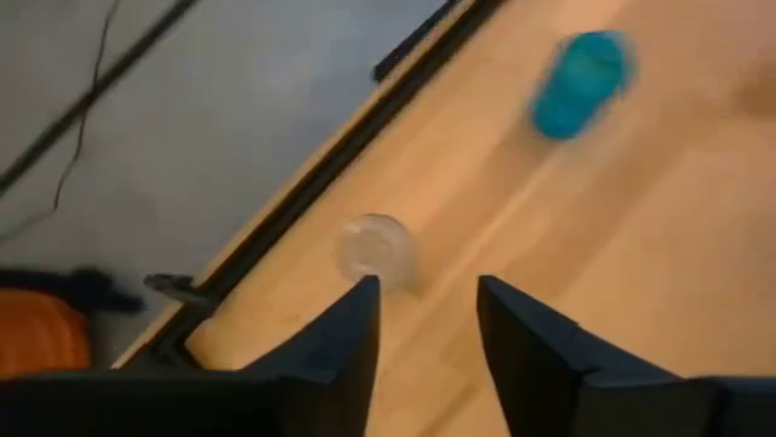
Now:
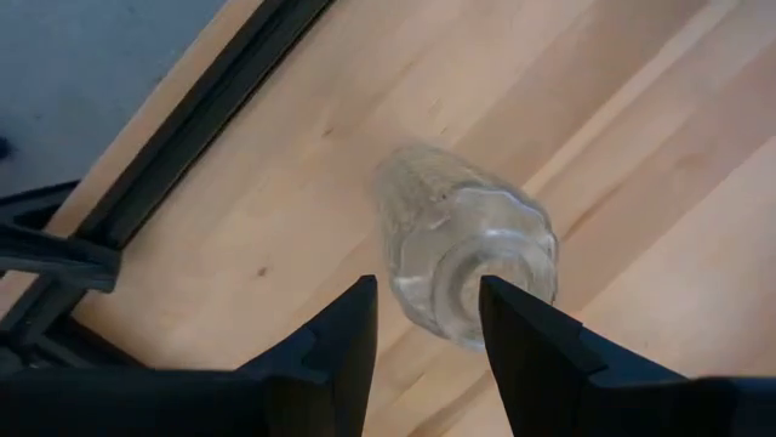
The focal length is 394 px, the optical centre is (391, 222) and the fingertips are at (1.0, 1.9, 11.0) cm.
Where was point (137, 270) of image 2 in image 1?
[225, 314]
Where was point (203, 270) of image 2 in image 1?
[260, 316]
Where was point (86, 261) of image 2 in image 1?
[205, 296]
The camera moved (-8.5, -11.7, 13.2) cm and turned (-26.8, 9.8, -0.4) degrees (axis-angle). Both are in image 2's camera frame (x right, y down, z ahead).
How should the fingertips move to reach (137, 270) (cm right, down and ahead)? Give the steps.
Match in image 1: (225, 314)
Lens distortion: small
With the camera's turn undone = (225, 314) rotated by (26.8, -9.8, 0.4) degrees = (137, 124)
Shift in y = 124 - 270 = -146 px
Pixels from centre = 124 - 222 = -98 px
Depth = (focal length * move down - pixels from centre * move ahead) / shift = (394 * (-11.7) - (-98) * 13.2) / (-146) = (-4609.8 - (-1293.6)) / (-146) = -3316.2 / (-146) = 22.7 cm
Right of the camera ~ -14.8 cm
Down from the camera ~ 2.8 cm
Offset = (right, down, depth) - fingertips = (-14.8, 2.8, 22.7) - (1.0, 1.9, 11.0) = (-15.8, 0.9, 11.7) cm
If I closed now, would that point be between the fingertips? no
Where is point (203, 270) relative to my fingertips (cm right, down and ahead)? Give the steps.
Match in image 1: (260, 316)
Lens distortion: small
With the camera's turn undone = (260, 316) rotated by (26.8, -9.8, 0.4) degrees = (179, 127)
Shift in y = 127 - 270 = -143 px
Pixels from centre = 127 - 222 = -95 px
Depth = (focal length * move down - pixels from centre * move ahead) / shift = (394 * (-11.7) - (-95) * 13.2) / (-143) = (-4609.8 - (-1254)) / (-143) = -3355.8 / (-143) = 23.5 cm
Right of the camera = (x - centre x) * depth / focal length = (203 - 391) * 23.5 / 394 = -11.2 cm
Down from the camera = (y - centre y) * depth / focal length = (270 - 222) * 23.5 / 394 = 2.9 cm
Offset = (right, down, depth) - fingertips = (-11.2, 2.9, 23.5) - (1.0, 1.9, 11.0) = (-12.2, 1.0, 12.5) cm
If I closed now, would that point be between the fingertips? no
